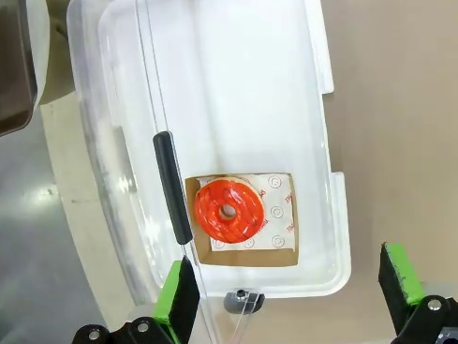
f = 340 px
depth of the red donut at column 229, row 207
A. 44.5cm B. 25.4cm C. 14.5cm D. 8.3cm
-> A.
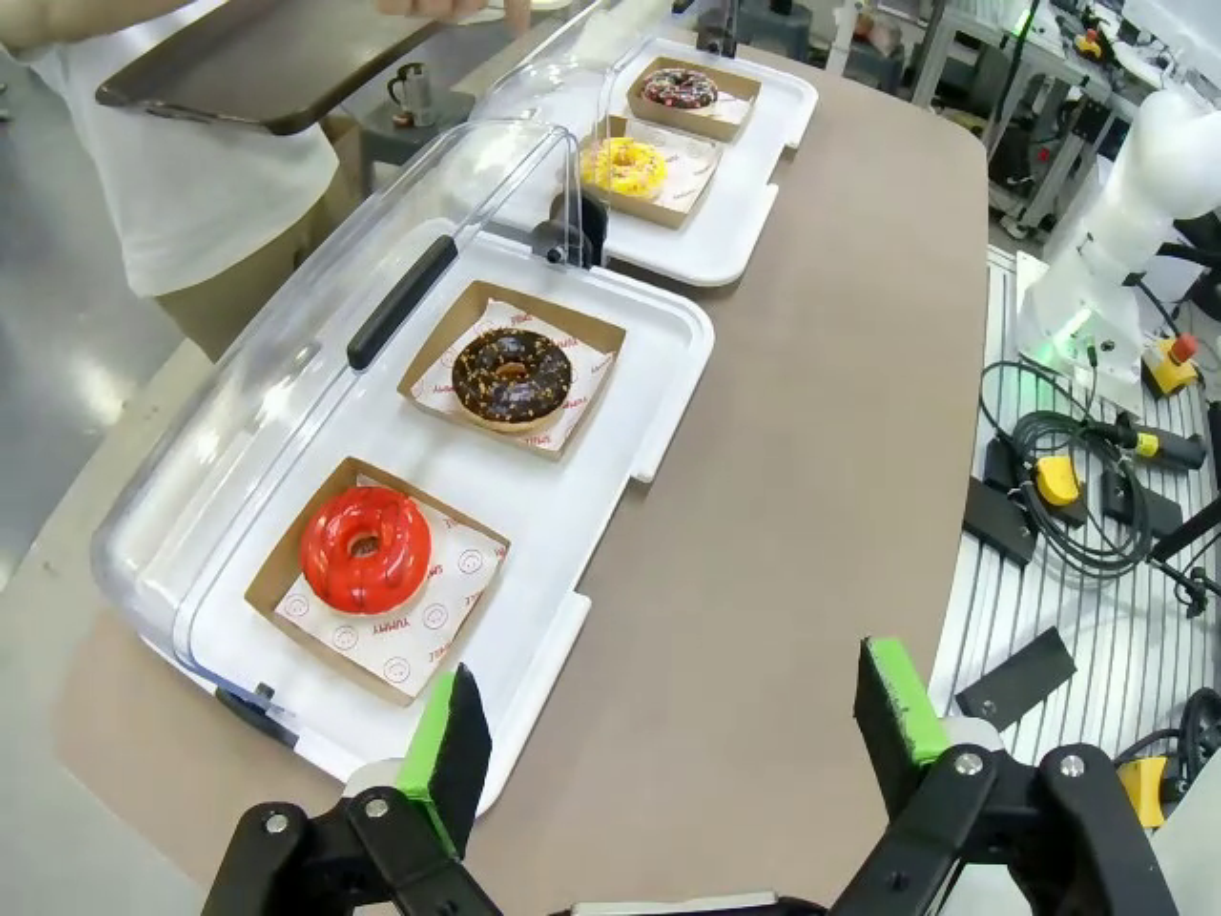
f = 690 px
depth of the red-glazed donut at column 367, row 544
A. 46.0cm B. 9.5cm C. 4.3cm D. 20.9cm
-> A.
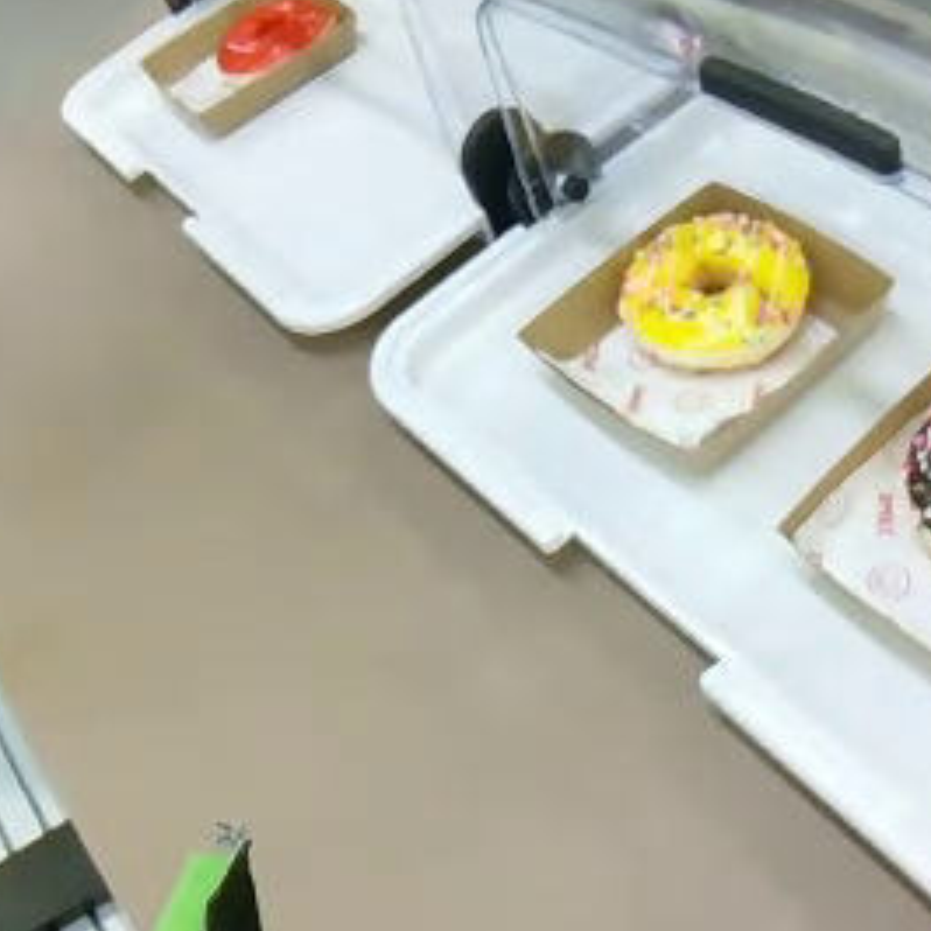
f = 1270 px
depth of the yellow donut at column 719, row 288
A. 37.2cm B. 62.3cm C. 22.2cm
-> B.
